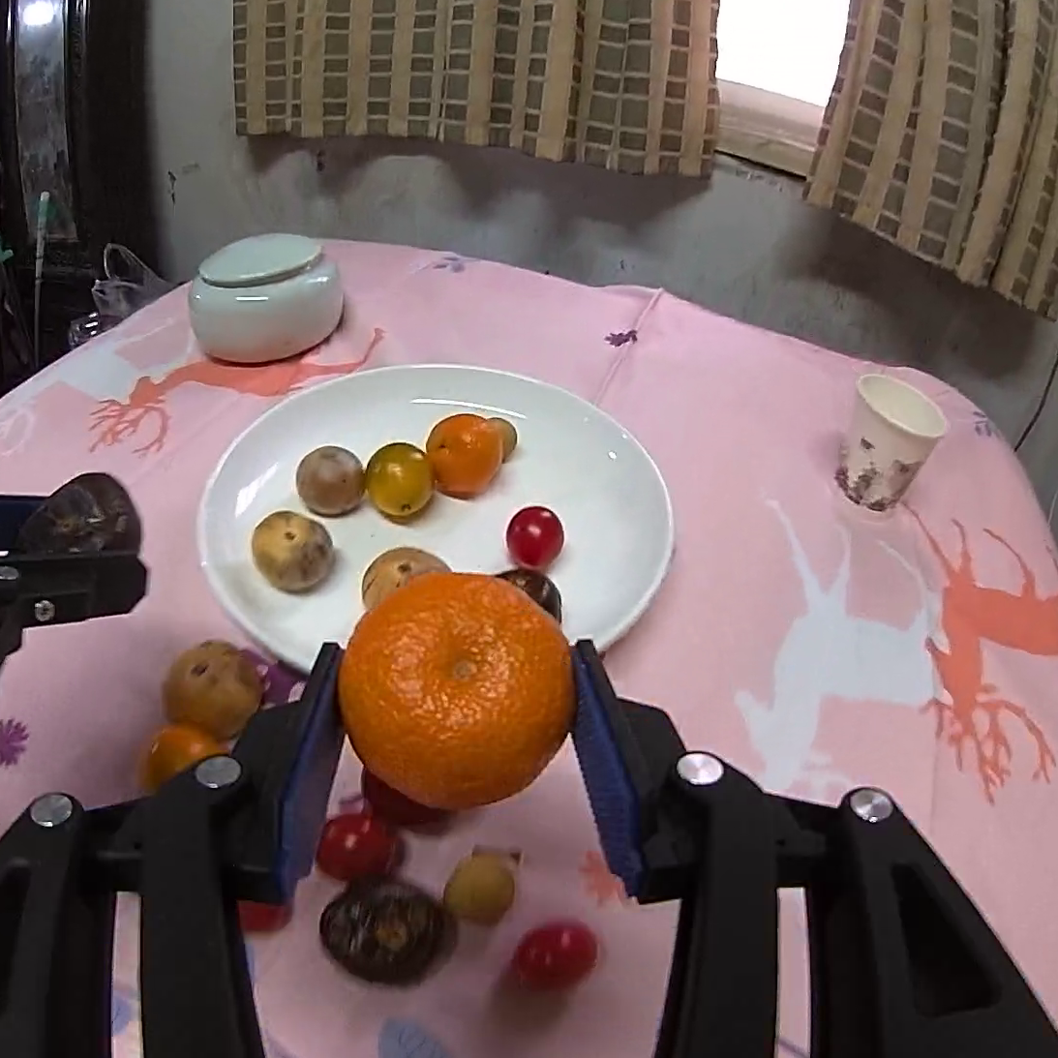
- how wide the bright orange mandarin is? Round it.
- 4 centimetres
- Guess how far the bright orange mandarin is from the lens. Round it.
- 10 centimetres
